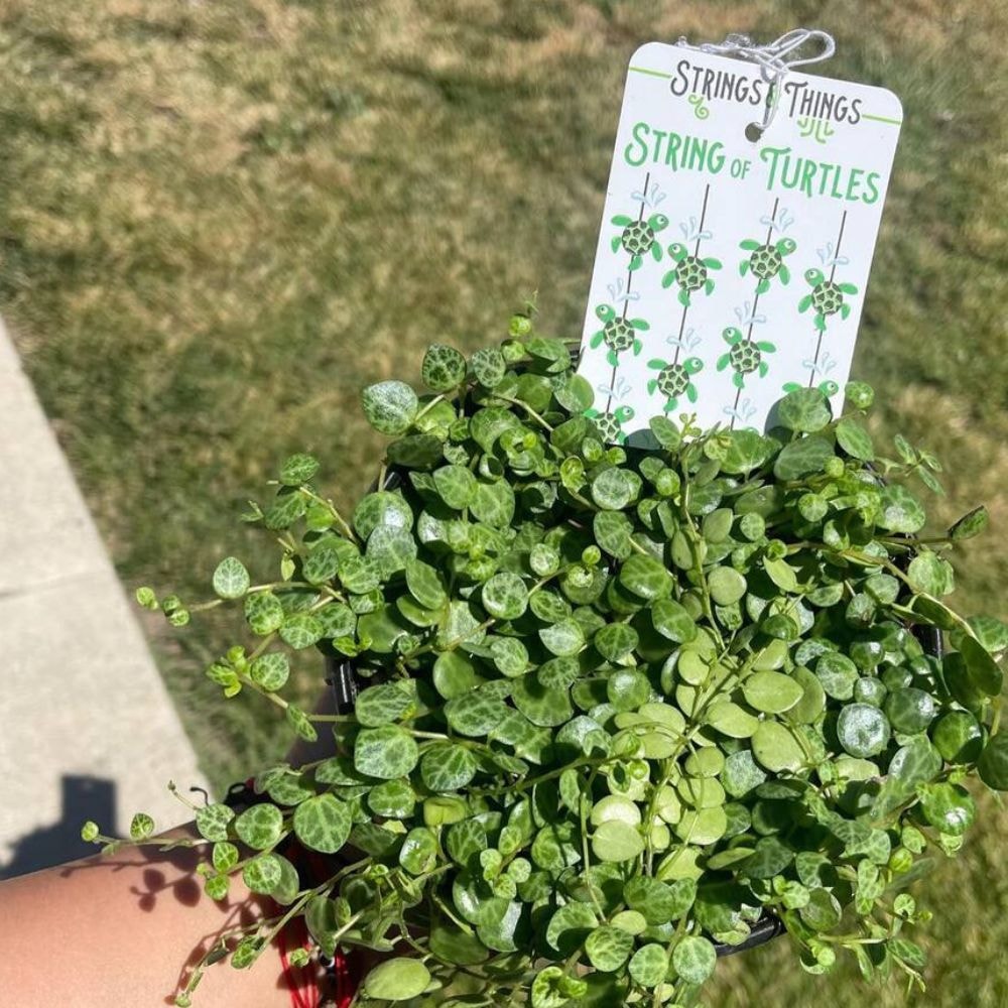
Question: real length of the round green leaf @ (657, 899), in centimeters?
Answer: ~1.5 centimeters

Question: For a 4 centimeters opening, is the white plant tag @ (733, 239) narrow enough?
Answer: no

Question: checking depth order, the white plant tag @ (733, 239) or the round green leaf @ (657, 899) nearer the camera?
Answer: the round green leaf

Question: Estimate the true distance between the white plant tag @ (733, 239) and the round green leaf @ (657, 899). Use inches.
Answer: ~6.4 inches

